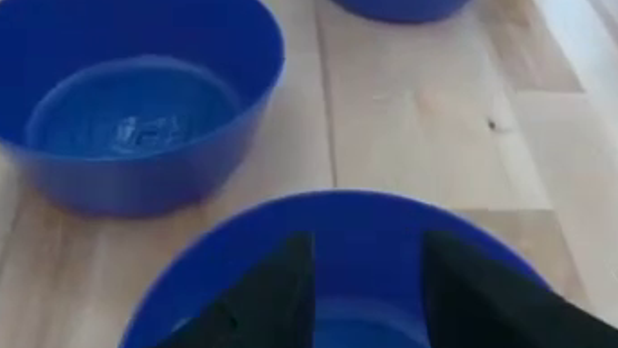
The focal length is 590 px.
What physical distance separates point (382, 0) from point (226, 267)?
0.627 feet

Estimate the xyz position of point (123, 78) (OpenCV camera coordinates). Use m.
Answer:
(-0.086, -0.045, 0.272)

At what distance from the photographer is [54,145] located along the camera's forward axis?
244 mm

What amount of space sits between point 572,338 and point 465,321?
0.76 inches

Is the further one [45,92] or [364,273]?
[45,92]

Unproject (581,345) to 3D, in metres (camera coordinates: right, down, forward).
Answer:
(0.030, 0.019, 0.064)

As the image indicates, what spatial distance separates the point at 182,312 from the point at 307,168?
0.100 metres

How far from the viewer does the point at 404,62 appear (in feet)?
0.983

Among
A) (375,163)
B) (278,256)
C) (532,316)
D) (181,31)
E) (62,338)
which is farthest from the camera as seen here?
(181,31)

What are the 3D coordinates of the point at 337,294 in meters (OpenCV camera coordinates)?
(0.010, 0.040, 0.197)

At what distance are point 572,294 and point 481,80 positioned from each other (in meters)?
0.123

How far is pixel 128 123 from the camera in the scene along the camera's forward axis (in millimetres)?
255

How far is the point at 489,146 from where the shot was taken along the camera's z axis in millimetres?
261

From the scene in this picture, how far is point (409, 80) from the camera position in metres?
0.289

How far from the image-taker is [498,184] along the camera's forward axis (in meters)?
0.246

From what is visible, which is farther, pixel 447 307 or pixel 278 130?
pixel 278 130

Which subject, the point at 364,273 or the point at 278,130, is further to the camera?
the point at 278,130

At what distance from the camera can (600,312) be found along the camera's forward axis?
0.208 metres

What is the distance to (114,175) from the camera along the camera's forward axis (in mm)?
189

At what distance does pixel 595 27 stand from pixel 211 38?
222 mm

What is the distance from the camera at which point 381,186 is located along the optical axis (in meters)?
0.241

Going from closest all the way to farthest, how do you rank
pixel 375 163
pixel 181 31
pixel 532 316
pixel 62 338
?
pixel 532 316, pixel 62 338, pixel 375 163, pixel 181 31

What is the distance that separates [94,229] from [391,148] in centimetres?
12.6
